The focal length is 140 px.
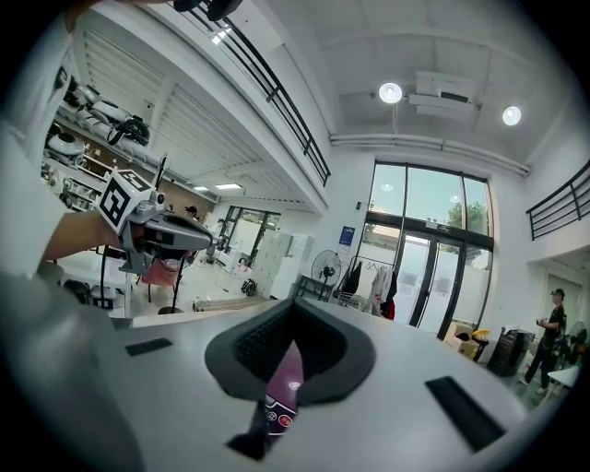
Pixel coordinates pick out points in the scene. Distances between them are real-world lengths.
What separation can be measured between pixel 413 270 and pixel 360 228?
1.559 metres

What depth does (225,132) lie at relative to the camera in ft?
5.899

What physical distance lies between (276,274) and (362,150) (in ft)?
14.118

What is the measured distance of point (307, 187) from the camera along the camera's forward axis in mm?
2700

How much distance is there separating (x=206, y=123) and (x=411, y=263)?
474.6cm

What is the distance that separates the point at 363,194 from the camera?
10.709 feet

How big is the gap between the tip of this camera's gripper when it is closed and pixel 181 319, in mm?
745

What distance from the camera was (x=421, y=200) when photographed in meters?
2.744

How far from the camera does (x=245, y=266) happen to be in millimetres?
4438

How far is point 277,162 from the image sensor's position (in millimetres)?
1914

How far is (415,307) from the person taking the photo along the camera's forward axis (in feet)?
7.399

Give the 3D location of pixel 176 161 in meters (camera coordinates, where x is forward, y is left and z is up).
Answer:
(3.250, 3.694, 2.176)

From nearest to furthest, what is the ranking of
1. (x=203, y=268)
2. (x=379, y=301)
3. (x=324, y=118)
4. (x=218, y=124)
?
1. (x=218, y=124)
2. (x=379, y=301)
3. (x=324, y=118)
4. (x=203, y=268)

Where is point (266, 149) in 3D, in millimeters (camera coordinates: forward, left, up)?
(1680, 388, 1097)

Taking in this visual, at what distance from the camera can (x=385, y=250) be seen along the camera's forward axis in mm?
2909

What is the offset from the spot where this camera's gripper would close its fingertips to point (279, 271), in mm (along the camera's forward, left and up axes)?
(3205, 389, -910)

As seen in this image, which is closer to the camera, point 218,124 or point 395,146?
point 218,124

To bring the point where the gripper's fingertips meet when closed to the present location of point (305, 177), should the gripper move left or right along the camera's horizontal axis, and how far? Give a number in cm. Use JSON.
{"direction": "right", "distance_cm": 19.1}

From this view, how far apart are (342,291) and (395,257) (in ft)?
4.768

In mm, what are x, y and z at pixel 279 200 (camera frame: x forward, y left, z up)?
(4426, 525, 1023)

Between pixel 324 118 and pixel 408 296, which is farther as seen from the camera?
pixel 324 118

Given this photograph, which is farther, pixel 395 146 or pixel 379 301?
pixel 395 146

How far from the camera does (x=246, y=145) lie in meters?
2.055

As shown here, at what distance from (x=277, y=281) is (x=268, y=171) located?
252.5cm

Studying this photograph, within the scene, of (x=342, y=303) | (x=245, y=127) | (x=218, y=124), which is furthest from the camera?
(x=342, y=303)

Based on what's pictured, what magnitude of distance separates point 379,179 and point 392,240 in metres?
1.737

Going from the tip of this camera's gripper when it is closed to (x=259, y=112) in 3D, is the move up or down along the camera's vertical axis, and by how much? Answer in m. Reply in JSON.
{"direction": "up", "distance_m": 1.490}
